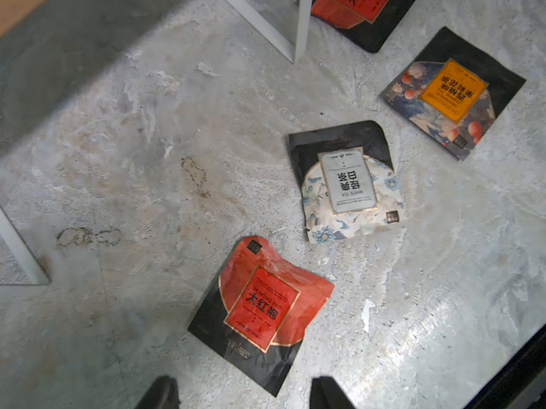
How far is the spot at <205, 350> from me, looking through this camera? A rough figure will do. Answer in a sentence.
The range from the camera to the spot at <205, 350> is 8 inches.
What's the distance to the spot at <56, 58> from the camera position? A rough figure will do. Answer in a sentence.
In camera coordinates, the spot at <56, 58> has a depth of 10 inches.
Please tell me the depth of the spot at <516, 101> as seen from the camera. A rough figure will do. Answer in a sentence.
Along the camera's viewing axis, the spot at <516, 101> is 10 inches out.
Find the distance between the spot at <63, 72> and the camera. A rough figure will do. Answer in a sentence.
The range from the camera to the spot at <63, 72> is 10 inches.
